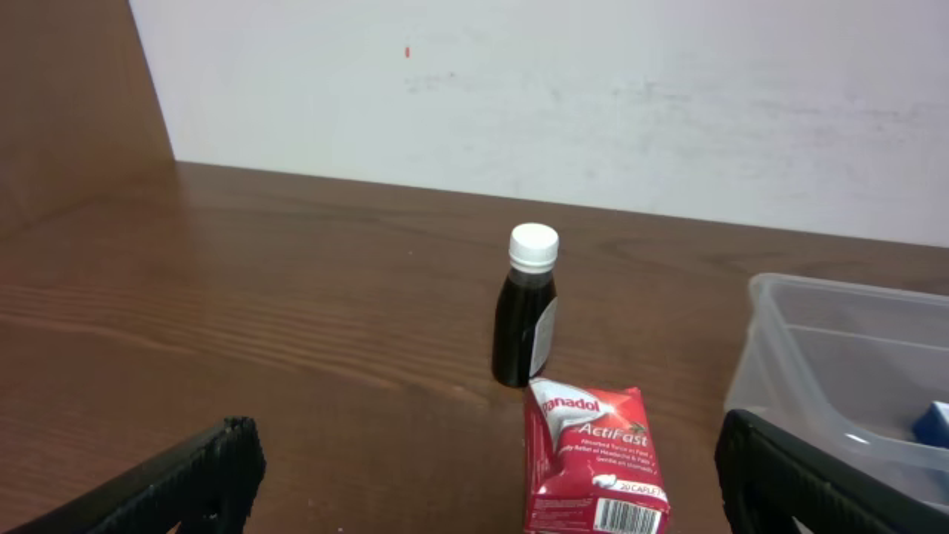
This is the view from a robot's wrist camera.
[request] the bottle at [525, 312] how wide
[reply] About 1.5 inches.
